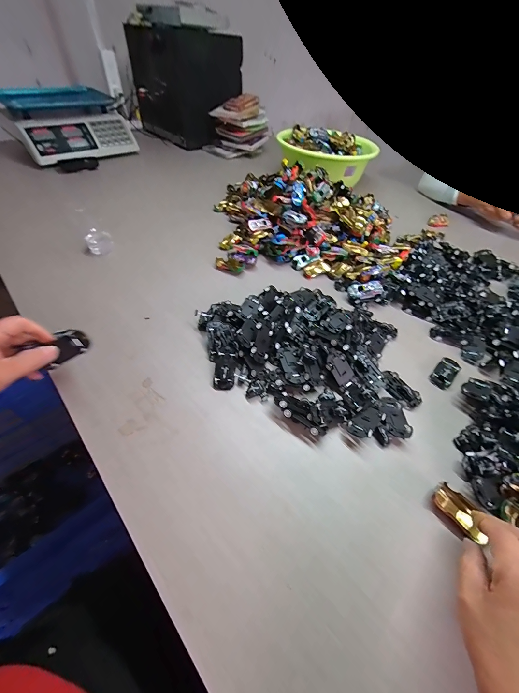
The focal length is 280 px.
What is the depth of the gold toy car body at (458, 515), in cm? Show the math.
Opposite edges: (433, 491), (487, 541)
True span ≈ 8.0 cm
Span in the image = √((487 - 433)² + (541 - 491)²) = 74 px
Distance from the camera = focal length × true span / span in the image = 280 × 8.0 / 74 = 30.3 cm
